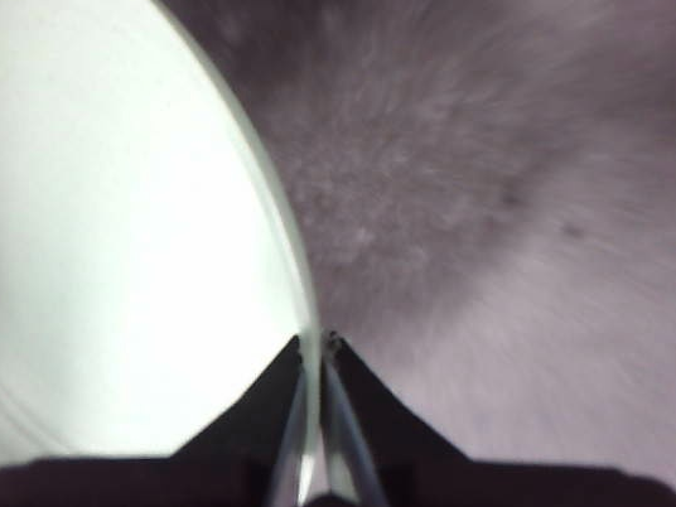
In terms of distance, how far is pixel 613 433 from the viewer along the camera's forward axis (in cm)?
21.7

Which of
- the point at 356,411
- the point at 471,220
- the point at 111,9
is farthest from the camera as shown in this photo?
the point at 471,220

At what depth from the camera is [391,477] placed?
2.73 inches

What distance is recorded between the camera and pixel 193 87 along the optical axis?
0.441 feet

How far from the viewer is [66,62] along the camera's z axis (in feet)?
0.478

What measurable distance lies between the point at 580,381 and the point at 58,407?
18.7cm

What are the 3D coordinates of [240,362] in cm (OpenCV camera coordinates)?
(-2.7, 3.0, 15.9)

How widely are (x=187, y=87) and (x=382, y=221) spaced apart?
0.345 feet

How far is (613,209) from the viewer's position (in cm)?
19.8

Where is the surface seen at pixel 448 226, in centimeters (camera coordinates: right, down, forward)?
(4.1, -1.0, 21.5)

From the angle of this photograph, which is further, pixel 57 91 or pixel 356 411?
pixel 57 91

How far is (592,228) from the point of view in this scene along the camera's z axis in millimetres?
201

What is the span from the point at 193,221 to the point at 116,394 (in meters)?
0.072

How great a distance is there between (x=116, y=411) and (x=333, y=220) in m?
0.104

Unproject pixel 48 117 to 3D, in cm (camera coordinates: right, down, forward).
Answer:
(-8.1, -3.8, 15.6)

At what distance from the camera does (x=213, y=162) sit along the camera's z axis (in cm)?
14.1

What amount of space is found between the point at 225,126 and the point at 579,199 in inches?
5.06

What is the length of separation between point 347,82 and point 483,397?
0.437ft

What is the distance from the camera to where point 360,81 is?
0.209 metres

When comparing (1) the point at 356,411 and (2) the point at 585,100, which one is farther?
(2) the point at 585,100

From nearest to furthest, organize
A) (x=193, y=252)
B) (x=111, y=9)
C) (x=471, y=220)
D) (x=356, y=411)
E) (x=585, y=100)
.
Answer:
(x=356, y=411)
(x=111, y=9)
(x=193, y=252)
(x=585, y=100)
(x=471, y=220)

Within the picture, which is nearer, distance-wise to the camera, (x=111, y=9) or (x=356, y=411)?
(x=356, y=411)

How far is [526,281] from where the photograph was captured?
212 millimetres
